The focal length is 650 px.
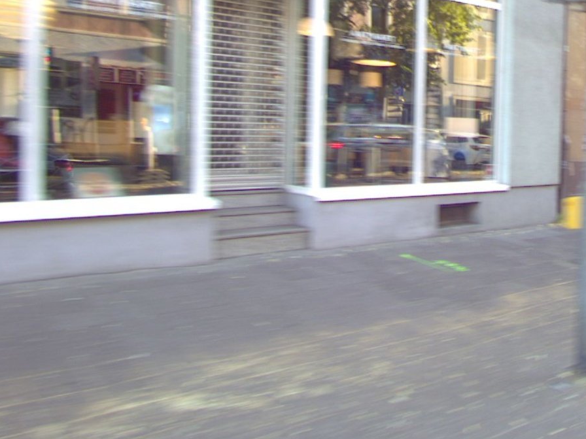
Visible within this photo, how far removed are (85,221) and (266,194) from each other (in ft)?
6.65

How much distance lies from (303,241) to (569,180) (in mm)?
4240

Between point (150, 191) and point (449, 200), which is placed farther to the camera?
point (449, 200)

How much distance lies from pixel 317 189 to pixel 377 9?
219 inches

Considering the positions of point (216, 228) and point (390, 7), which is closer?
point (216, 228)

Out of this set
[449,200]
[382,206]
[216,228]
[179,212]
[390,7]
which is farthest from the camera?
[390,7]

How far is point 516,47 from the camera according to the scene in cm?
779

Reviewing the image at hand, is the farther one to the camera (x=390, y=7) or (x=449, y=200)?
(x=390, y=7)

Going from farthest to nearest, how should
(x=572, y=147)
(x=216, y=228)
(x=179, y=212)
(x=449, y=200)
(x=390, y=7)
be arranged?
(x=390, y=7) → (x=572, y=147) → (x=449, y=200) → (x=216, y=228) → (x=179, y=212)

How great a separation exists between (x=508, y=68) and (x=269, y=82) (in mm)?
3031

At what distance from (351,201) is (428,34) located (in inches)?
111

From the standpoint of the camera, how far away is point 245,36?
6.76m

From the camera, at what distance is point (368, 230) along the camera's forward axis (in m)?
6.98

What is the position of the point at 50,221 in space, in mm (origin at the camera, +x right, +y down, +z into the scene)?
(-1835, -10, 5515)

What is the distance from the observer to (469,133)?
978 cm

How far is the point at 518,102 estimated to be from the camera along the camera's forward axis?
7920 millimetres

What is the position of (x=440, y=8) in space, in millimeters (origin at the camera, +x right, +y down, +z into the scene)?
(2312, -3234, 9881)

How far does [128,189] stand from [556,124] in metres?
5.44

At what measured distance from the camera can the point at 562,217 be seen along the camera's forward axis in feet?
28.3

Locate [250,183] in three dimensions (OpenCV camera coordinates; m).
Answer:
(-0.43, -0.37, 7.08)

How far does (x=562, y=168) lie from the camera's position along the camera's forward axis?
8.59m

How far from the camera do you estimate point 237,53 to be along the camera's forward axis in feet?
22.3

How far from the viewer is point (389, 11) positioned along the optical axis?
1103cm
